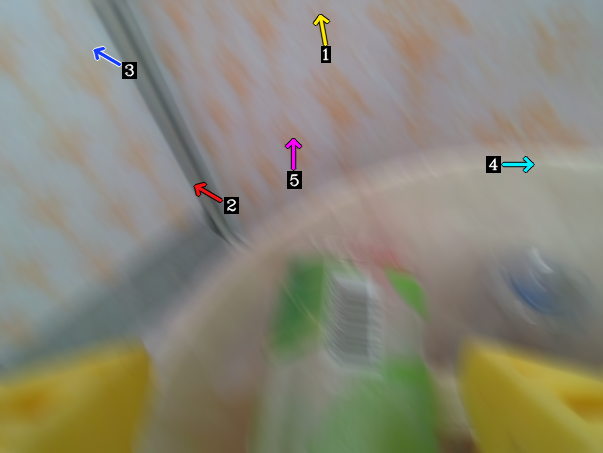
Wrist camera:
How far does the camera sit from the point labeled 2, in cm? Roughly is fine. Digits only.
63

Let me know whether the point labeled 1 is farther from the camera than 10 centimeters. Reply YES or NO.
YES

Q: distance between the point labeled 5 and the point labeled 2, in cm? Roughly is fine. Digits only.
31

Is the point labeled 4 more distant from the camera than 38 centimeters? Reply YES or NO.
NO

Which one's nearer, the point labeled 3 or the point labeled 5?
point labeled 5

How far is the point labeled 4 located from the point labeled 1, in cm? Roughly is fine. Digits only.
17

